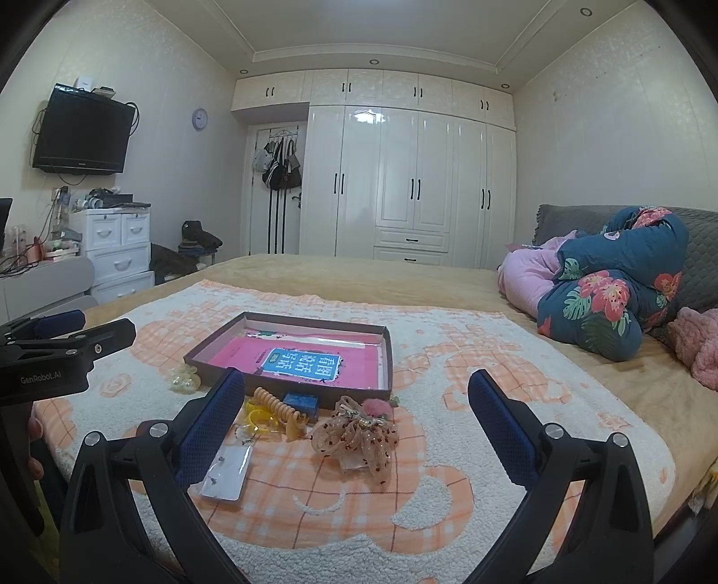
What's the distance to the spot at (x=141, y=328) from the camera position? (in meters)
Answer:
around 0.470 m
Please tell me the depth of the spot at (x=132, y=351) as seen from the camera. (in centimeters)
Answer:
around 38.1 cm
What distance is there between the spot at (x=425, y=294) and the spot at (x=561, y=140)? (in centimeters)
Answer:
around 213.8 cm
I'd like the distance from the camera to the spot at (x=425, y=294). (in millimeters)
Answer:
around 1015 mm
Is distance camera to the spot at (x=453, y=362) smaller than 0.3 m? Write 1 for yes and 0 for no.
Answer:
0
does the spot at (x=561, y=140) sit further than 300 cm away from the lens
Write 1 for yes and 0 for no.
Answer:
0
